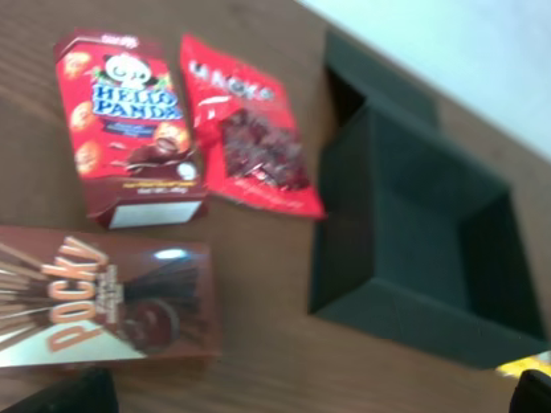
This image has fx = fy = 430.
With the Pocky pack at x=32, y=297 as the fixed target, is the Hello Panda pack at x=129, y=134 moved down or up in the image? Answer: down
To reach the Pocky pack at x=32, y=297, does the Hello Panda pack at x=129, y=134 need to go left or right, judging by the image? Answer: left
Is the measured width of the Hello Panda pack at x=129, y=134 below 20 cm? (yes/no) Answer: Yes.
